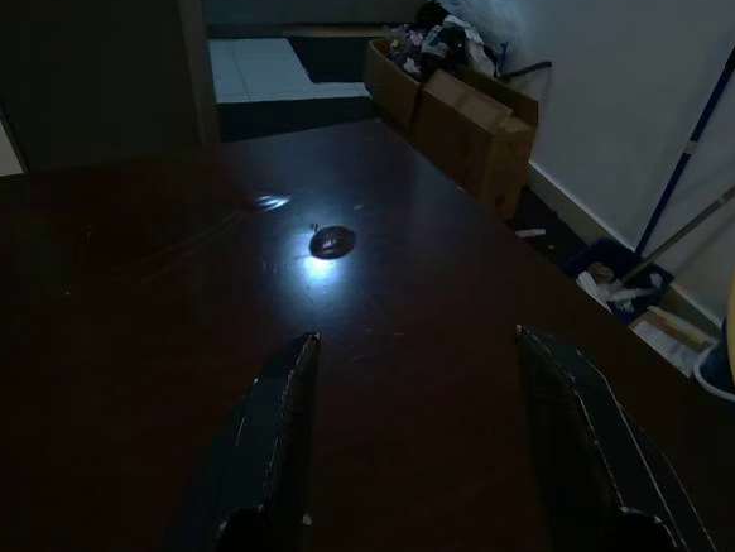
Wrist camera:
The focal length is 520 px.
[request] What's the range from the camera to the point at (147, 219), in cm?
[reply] Roughly 36.5cm.
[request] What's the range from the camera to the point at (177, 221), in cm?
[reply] Roughly 36.4cm.
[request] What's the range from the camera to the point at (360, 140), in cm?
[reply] Roughly 48.2cm.
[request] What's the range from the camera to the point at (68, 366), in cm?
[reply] Roughly 26.1cm.
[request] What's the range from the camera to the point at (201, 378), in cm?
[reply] Roughly 26.2cm.
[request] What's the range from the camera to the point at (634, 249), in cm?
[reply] Roughly 131.4cm.
